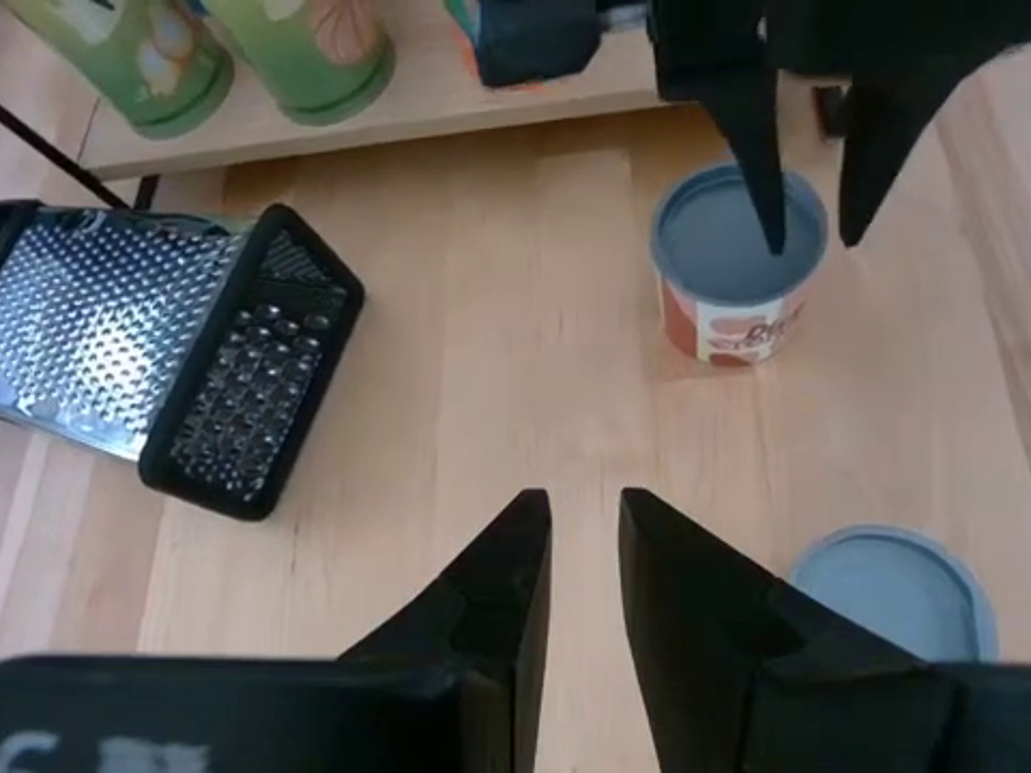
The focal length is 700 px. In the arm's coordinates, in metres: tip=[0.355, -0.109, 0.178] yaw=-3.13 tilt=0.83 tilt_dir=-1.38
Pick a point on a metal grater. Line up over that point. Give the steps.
Metal grater: pixel (71, 344)
Where the gripper would land: (631, 648)
Error right in the picture ~ -0.232 m
Error up in the picture ~ 0.124 m
Picture right, in the arm's axes = (cos(yaw), sin(yaw)) = (cos(-3.13), sin(-3.13)) = (-1.000, -0.012)
Picture up, in the arm's axes = (-sin(yaw), cos(yaw)) = (0.012, -1.000)
Move = error right * picture right + error up * picture up = -0.232 * (-1.000, -0.012) + 0.124 * (0.012, -1.000) = (0.233, -0.121) m
Target = tip + move = (0.355, -0.109) + (0.233, -0.121) = (0.588, -0.230) m
Distance to move = sqrt(0.233**2 + (-0.121)**2) = 0.263 m
Lined up already (within 0.02 m)? 0.263 >= 0.02, so no
